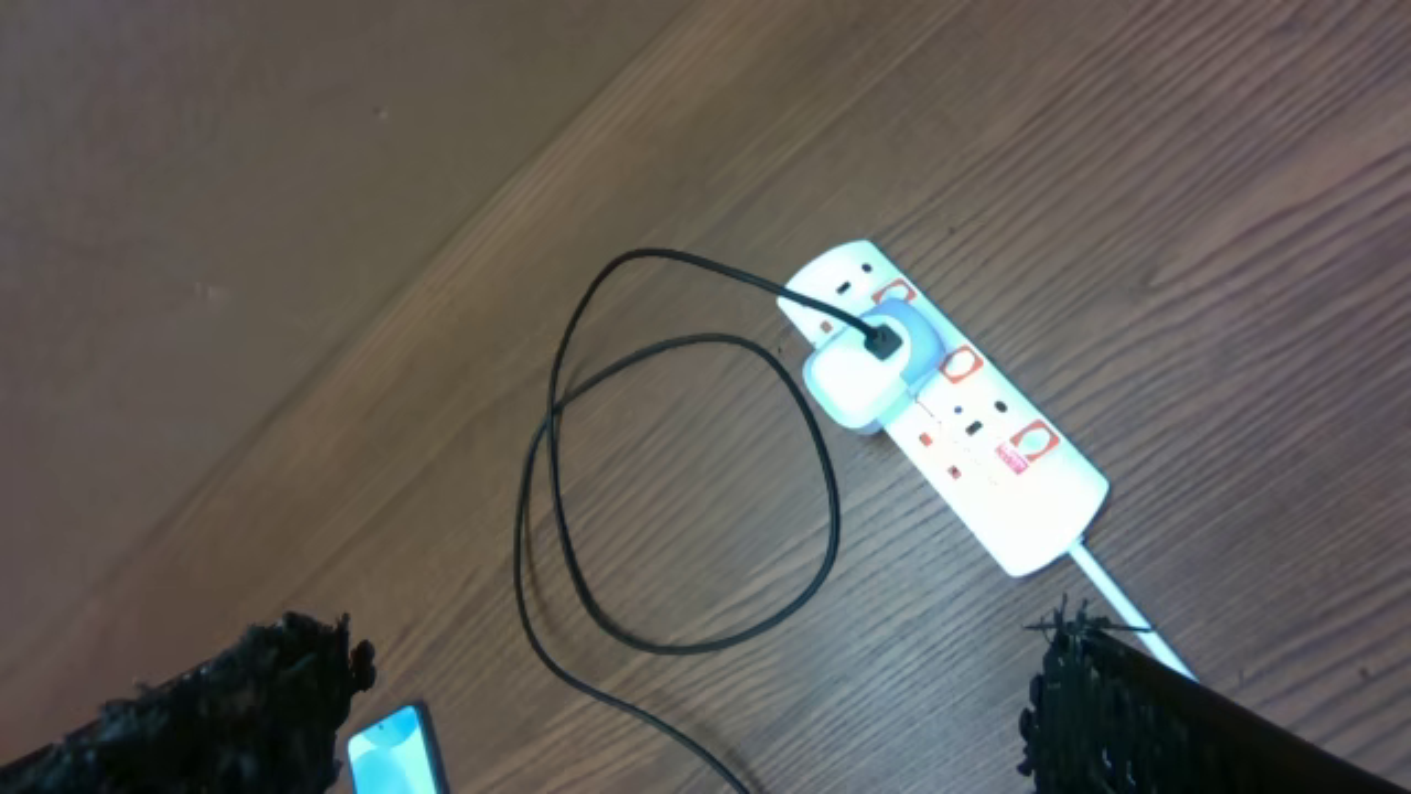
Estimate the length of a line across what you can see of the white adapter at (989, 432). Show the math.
Physical size ≈ 6.6 cm
Endpoints: (935, 488), (1025, 396)
Apparent size = √((1025 - 935)² + (488 - 396)²) = 129 px
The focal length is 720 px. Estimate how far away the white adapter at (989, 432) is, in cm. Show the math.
Distance = focal length × physical size / apparent size = 720 × 6.6 / 129 = 36.8 cm
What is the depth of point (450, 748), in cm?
48.8
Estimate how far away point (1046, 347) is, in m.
0.39
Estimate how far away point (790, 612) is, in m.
0.41
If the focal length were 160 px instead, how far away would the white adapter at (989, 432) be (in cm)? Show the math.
Distance = focal length × physical size / apparent size = 160 × 6.6 / 129 = 8.2 cm
